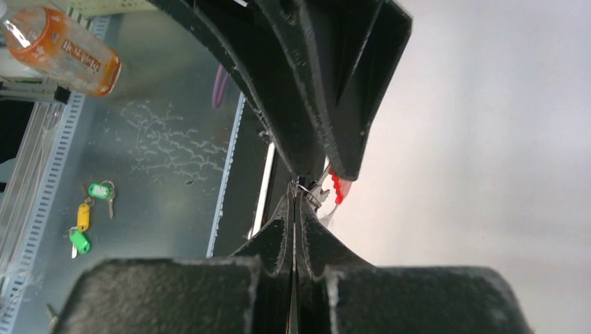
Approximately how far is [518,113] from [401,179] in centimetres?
19.1

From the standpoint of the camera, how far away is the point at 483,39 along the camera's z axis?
461mm

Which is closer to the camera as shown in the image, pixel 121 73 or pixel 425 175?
pixel 425 175

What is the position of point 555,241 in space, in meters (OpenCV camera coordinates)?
(0.335, 0.098, 0.387)

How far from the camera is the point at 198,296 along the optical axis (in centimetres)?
3.1

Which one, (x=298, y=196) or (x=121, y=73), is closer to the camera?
(x=298, y=196)

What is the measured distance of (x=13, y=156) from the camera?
2.683 ft

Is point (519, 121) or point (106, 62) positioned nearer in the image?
point (519, 121)

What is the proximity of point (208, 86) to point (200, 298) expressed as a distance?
556mm

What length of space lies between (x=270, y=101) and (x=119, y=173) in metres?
0.499

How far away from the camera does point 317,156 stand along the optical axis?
6.90 inches

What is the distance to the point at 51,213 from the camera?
0.553 meters

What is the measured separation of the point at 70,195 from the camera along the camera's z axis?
1.813ft

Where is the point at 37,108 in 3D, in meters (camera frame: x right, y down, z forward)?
(-0.538, -0.122, 0.615)

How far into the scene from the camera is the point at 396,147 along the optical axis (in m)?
0.455

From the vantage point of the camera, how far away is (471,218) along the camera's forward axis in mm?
413

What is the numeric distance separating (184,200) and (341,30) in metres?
0.446

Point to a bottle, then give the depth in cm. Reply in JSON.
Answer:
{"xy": [63, 49], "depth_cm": 47.2}
